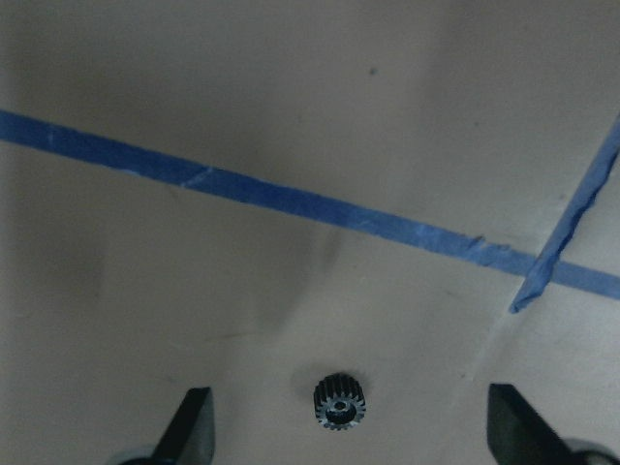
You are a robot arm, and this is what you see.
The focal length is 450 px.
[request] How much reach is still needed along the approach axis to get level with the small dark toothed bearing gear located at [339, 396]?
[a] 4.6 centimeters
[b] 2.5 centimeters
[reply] [b]
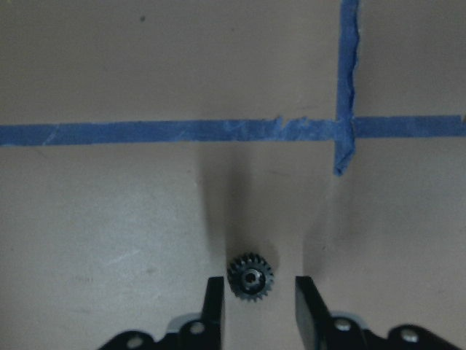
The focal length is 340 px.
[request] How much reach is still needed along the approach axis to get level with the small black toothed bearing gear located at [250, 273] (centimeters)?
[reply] 0.9 centimeters
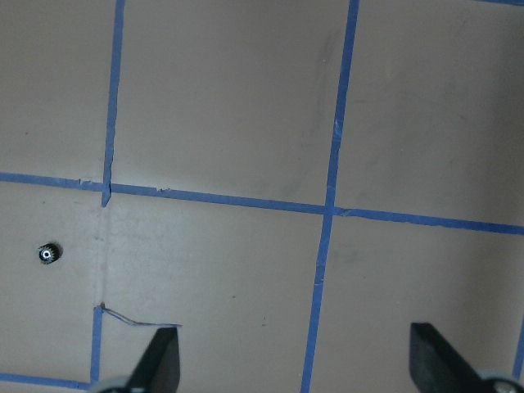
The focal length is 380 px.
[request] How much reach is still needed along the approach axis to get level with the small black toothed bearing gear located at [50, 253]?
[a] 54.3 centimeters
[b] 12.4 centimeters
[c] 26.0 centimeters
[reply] [c]
